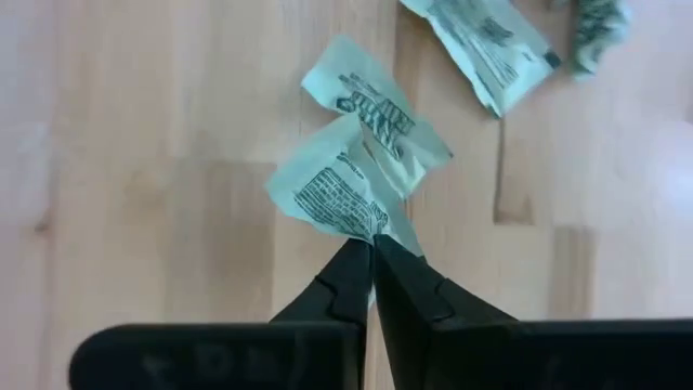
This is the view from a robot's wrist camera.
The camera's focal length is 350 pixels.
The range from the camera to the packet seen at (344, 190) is 13.0 centimeters.
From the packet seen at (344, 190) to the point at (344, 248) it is 4.0 centimeters.
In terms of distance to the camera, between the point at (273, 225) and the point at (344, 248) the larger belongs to the point at (273, 225).
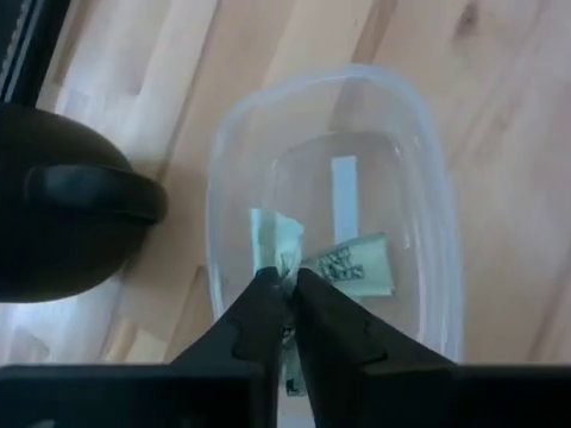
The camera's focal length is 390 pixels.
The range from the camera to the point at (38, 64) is 27.9 centimeters.
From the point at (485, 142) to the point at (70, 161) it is 18.9 centimeters.
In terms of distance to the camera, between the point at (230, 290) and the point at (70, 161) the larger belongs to the point at (230, 290).
